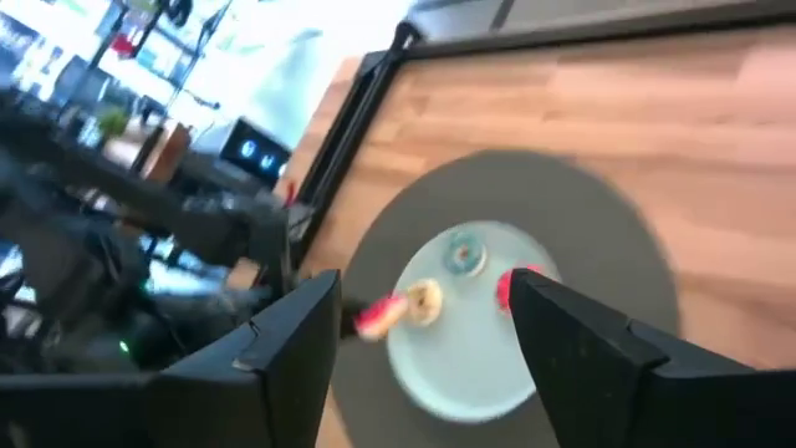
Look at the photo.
**Question:** Tell me whether the jaws would still fall short of the donut at column 424, row 293 once pushed 100 millimeters along their axis. Return a boolean.
**Answer:** true

**Question:** Find the gripper-frame vertical offset from the pointing axis to the donut at column 424, row 293.
**Answer:** down by 166 millimeters

